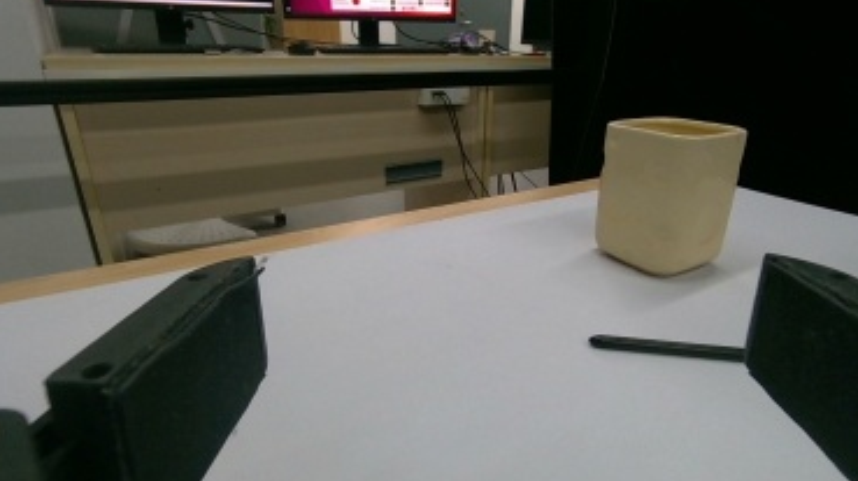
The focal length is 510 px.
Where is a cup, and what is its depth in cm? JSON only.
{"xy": [668, 175], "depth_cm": 35.6}
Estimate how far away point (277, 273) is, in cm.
39.0
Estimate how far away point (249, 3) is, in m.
1.599
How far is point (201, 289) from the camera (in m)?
0.076
